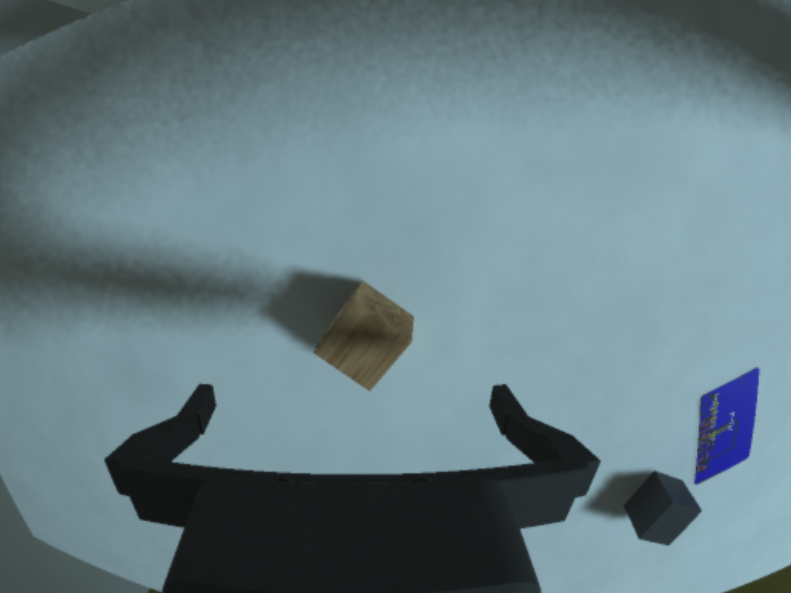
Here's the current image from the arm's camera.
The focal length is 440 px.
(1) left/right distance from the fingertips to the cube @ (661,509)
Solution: 20.0 cm right
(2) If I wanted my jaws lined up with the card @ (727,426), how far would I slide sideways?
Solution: 26.3 cm right
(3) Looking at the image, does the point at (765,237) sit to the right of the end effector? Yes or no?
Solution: yes
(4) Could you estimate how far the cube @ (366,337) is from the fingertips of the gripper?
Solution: 4.9 cm
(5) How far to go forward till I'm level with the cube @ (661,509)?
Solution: 1.1 cm
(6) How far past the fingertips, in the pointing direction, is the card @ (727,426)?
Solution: 3.4 cm
